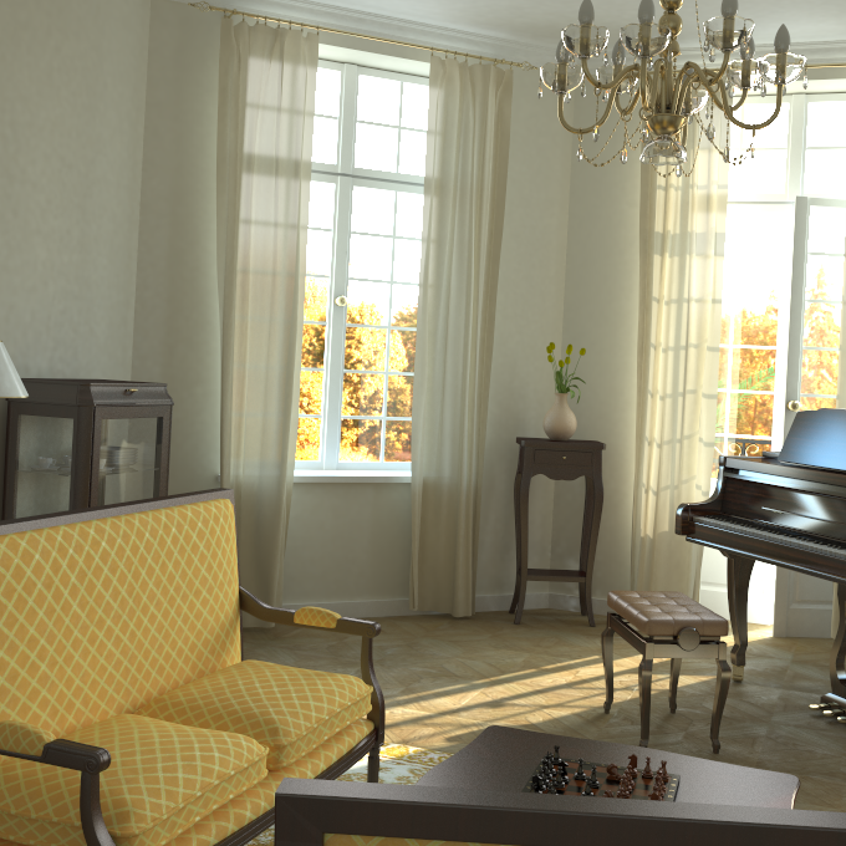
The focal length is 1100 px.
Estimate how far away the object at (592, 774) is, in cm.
273.1
